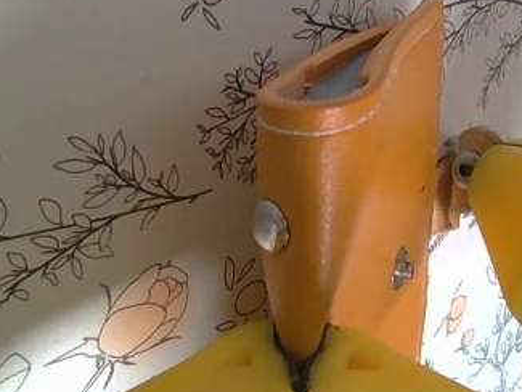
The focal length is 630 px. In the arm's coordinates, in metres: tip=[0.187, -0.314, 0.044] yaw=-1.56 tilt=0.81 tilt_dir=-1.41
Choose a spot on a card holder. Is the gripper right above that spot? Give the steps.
Card holder: at (346, 212)
Spot straight below the gripper: (174, 283)
Gap right in the picture ~ 0.001 m
Gap up in the picture ~ 0.026 m
Picture right, in the arm's axes = (cos(yaw), sin(yaw)) = (cos(-1.56), sin(-1.56)) = (0.011, -1.000)
Picture up, in the arm's axes = (-sin(yaw), cos(yaw)) = (1.000, 0.011)
Move = gap right * picture right + gap up * picture up = 0.001 * (0.011, -1.000) + 0.026 * (1.000, 0.011) = (0.026, -0.001) m
Target = tip + move = (0.187, -0.314) + (0.026, -0.001) = (0.213, -0.315) m
Distance to move = sqrt(0.026**2 + (-0.001)**2) = 0.026 m
Lined up (within 0.02 m)? 0.026 >= 0.02, so no
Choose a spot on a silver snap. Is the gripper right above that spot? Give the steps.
Silver snap: at (274, 222)
Spot straight below the gripper: (174, 283)
Gap right in the picture ~ -0.009 m, ignoring height (the point only appears right of the landing spot because of the viewpoint)
Gap up in the picture ~ 0.027 m
Picture right, in the arm's axes = (cos(yaw), sin(yaw)) = (cos(-1.56), sin(-1.56)) = (0.011, -1.000)
Picture up, in the arm's axes = (-sin(yaw), cos(yaw)) = (1.000, 0.011)
Move = gap right * picture right + gap up * picture up = -0.009 * (0.011, -1.000) + 0.027 * (1.000, 0.011) = (0.027, 0.009) m
Target = tip + move = (0.187, -0.314) + (0.027, 0.009) = (0.214, -0.305) m
Distance to move = sqrt(0.027**2 + 0.009**2) = 0.028 m
Lined up (within 0.02 m)? 0.028 >= 0.02, so no
